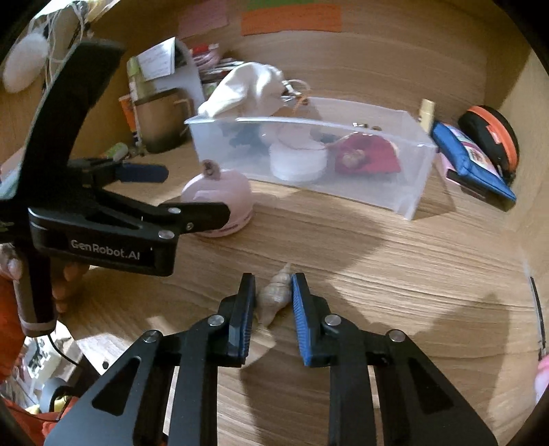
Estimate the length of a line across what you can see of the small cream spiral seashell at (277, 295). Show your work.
Physical size ≈ 1.7 cm
Opposite edges: (266, 285), (287, 304)
Size in pixels = sqrt((287 - 266)^2 + (304 - 285)^2) = 28 px
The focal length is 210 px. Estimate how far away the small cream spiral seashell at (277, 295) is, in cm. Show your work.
Distance = focal length * physical size / size in pixels = 210 * 1.7 / 28 = 12.8 cm
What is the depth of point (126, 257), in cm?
8.0
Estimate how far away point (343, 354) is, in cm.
5.8
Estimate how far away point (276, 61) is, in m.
0.337
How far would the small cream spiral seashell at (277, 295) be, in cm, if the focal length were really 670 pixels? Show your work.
Distance = focal length * physical size / size in pixels = 670 * 1.7 / 28 = 40.7 cm
